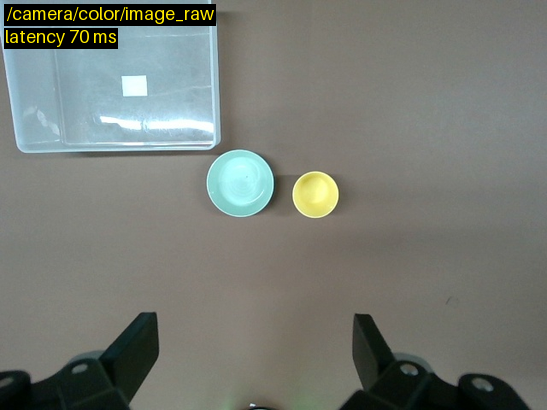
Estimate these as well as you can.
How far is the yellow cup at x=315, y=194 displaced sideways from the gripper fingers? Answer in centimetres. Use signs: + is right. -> 8.0
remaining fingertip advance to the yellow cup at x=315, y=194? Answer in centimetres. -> 43.2
